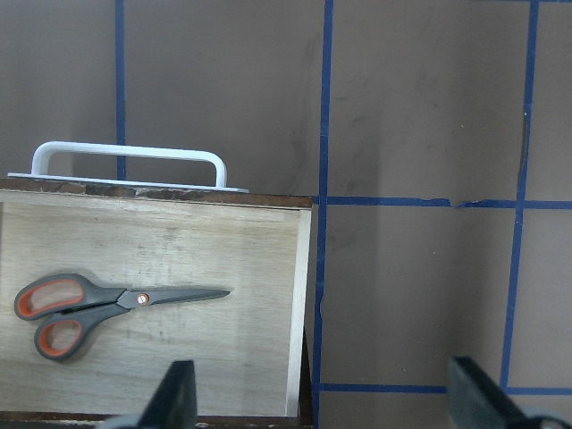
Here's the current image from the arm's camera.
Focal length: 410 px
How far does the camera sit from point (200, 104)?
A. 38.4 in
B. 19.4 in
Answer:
B. 19.4 in
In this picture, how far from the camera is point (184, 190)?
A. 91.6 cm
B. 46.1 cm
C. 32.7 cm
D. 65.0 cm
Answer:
C. 32.7 cm
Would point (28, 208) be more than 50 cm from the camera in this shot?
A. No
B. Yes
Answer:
A. No
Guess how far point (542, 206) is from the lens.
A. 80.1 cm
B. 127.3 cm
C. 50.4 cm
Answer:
C. 50.4 cm
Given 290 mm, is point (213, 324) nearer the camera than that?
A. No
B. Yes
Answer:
A. No
